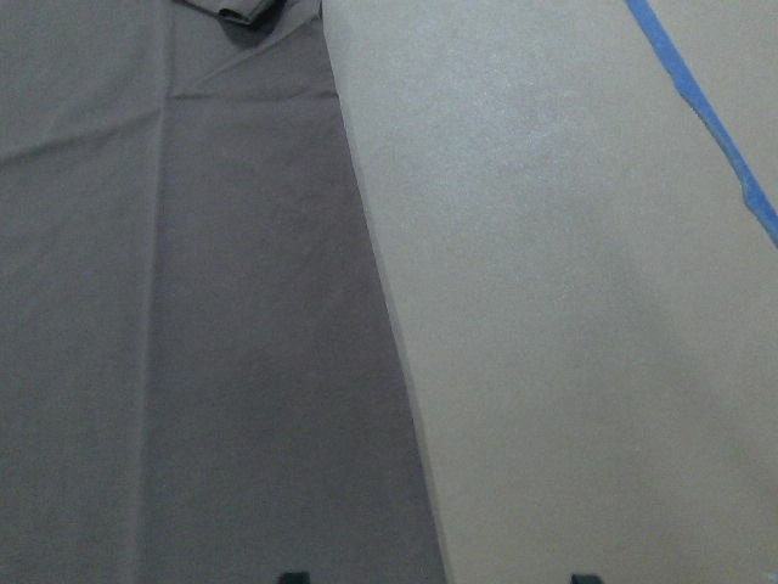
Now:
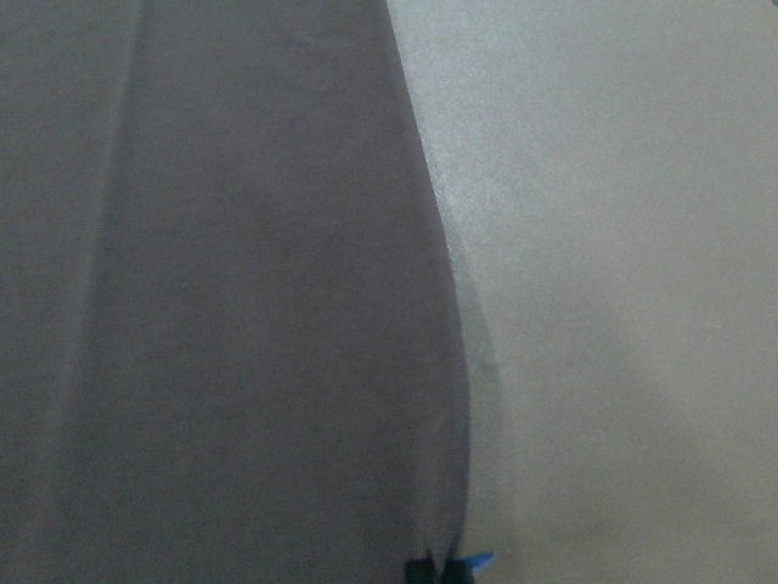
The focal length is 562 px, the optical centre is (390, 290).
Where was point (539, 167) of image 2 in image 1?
[479, 314]
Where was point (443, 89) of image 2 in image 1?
[401, 245]
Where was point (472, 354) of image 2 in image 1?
[428, 487]
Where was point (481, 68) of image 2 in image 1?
[432, 221]
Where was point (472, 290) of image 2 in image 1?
[427, 430]
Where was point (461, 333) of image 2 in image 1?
[419, 469]
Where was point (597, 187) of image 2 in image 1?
[527, 330]
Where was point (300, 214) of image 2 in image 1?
[293, 371]
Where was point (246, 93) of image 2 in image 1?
[245, 262]
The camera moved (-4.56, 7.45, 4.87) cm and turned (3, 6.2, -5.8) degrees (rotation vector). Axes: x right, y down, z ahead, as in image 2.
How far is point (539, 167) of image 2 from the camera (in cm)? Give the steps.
Same point in image 1: (479, 314)
Lens distortion: small
With the camera's turn undone = (479, 314) rotated by (-3, -6.2, 5.8) degrees = (413, 349)
Parallax in y = 349 - 167 = 182 px
Pixels from centre = 349 - 290 = 59 px
Depth = (focal length · move down - pixels from centre · move ahead) / parallax = (562 · 7.45 - 59 · 4.87) / 182 = (4186.9 - 287.33) / 182 = 3899.57 / 182 = 21.4 cm
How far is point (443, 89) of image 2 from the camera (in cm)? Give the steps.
Same point in image 1: (401, 245)
Lens distortion: small
With the camera's turn undone = (401, 245) rotated by (-3, -6.2, 5.8) degrees = (343, 273)
Parallax in y = 273 - 89 = 184 px
Pixels from centre = 273 - 290 = -17 px
Depth = (focal length · move down - pixels from centre · move ahead) / parallax = (562 · 7.45 - (-17) · 4.87) / 184 = (4186.9 - (-82.79)) / 184 = 4269.69 / 184 = 23.2 cm
